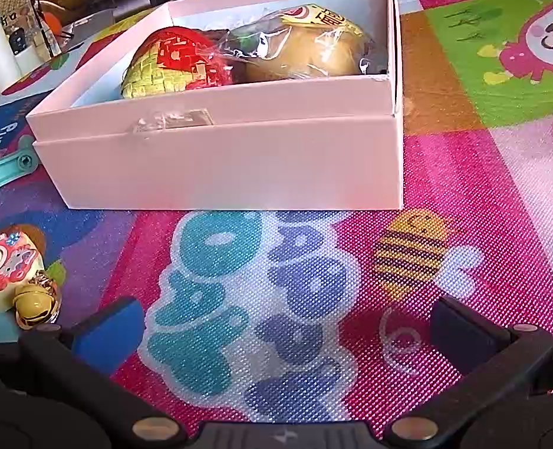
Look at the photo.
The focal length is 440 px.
1. Along the viewing direction, how far away is point column 78, row 177 (cm)? Just the number.
22.7
2. How far into the scene is point column 329, row 403, counting from the camera (cm)? Just the number.
13.9
3. Depth estimate for point column 537, row 153, please. I need it in cm. Just the number.
19.8
4. Tell me how far into the scene point column 325, row 309 sits, measured from the camera. I need it in cm. Just the number.
16.8
5. camera distance: point column 263, row 274 less than point column 82, row 7? Yes or no?
Yes.
6. How far is point column 263, row 274 from point column 325, row 309 (cm)? Just the number.
3.3
7. Let me know whether point column 487, row 149 is farther from the camera than 8.8 centimetres. Yes or no?
Yes.
8. Next, the distance between point column 329, row 403 and point column 537, row 153. I need it in cm. Just the number.
16.3
